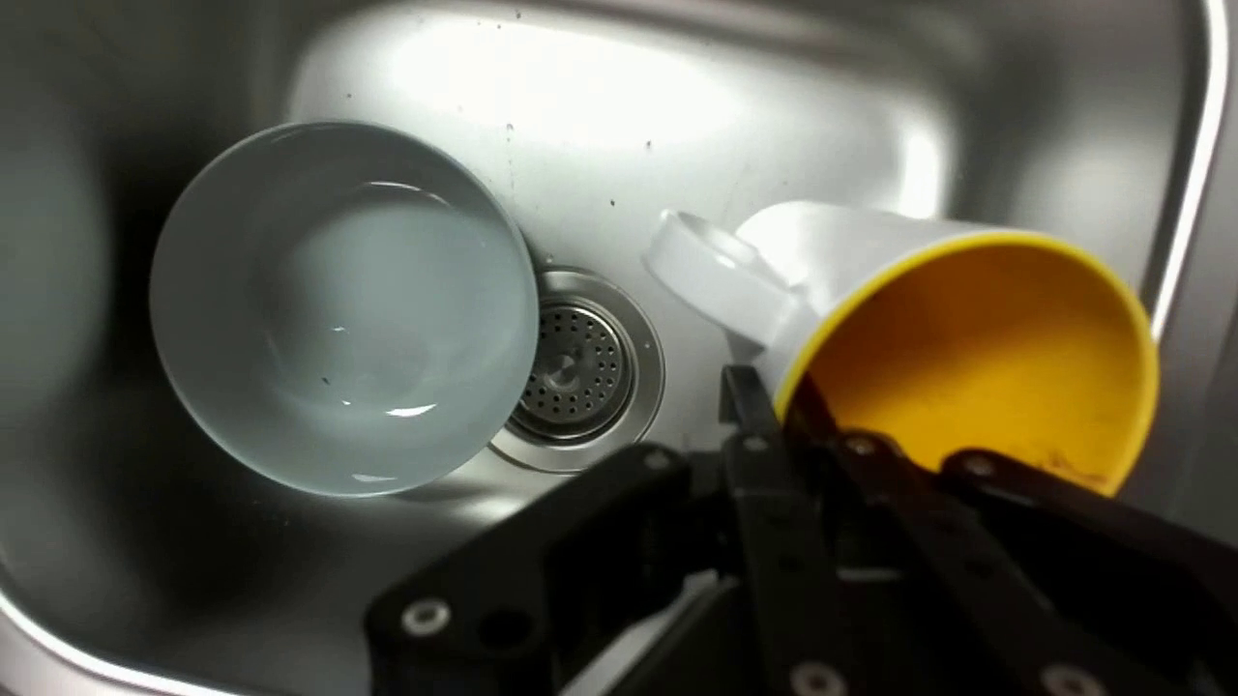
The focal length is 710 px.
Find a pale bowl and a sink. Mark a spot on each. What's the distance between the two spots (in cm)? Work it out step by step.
Pale bowl: at (343, 309), depth ≈ 39.5 cm
Sink: at (600, 223), depth ≈ 38.7 cm
Gap in the image plane ≈ 15.0 cm
Depth gap = 39.5 - 38.7 = 0.8 cm
Total distance = √(gap in the image plane² + depth gap²) = √(15.0² + 0.8²) = 15.0 cm
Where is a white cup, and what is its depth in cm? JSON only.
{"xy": [918, 309], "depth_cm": 20.2}
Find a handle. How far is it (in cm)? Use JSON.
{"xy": [721, 275], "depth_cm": 16.9}
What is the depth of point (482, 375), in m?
0.392
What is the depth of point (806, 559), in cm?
9.0
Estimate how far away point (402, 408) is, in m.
0.402
